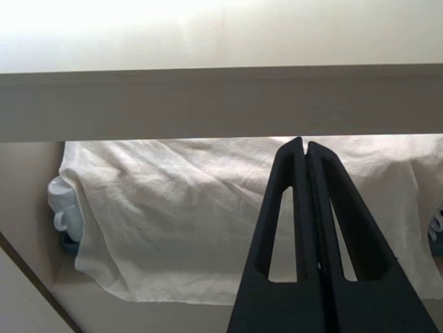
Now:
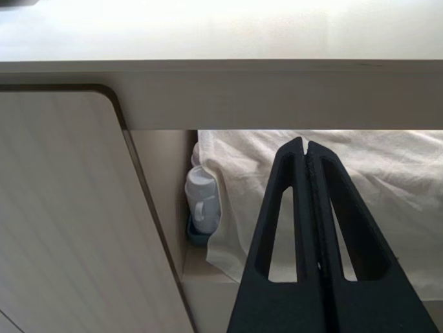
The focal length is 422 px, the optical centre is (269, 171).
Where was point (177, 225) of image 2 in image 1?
[40, 234]
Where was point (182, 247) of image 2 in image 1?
[51, 255]
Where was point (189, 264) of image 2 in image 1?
[63, 272]
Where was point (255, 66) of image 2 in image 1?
[14, 80]
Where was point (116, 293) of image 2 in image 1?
out of view
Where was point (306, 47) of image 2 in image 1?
[69, 59]
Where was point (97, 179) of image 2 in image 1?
out of view
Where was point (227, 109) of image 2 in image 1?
[9, 122]
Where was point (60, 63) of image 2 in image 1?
out of view
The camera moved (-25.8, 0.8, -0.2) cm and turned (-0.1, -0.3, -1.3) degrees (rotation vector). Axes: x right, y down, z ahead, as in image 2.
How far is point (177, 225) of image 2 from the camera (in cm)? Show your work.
In image 1: (40, 234)
Lens distortion: small
Without the rotation = (40, 234) rotated by (0.1, 0.3, 1.3) degrees = (42, 228)
Parallax in x = 42 - 177 = -135 px
Pixels from centre = 42 - 269 = -227 px
Depth = (focal length * move right - pixels from centre * move ahead) / parallax = (422 * (-25.8) - (-227) * (-0.2)) / (-135) = (-10887.6 - 45.4) / (-135) = -10933 / (-135) = 81.0 cm
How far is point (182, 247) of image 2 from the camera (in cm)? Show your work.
In image 1: (51, 255)
Lens distortion: small
Without the rotation = (51, 255) rotated by (0.1, 0.3, 1.3) degrees = (52, 249)
Parallax in x = 52 - 182 = -130 px
Pixels from centre = 52 - 269 = -217 px
Depth = (focal length * move right - pixels from centre * move ahead) / parallax = (422 * (-25.8) - (-217) * (-0.2)) / (-130) = (-10887.6 - 43.4) / (-130) = -10931 / (-130) = 84.1 cm
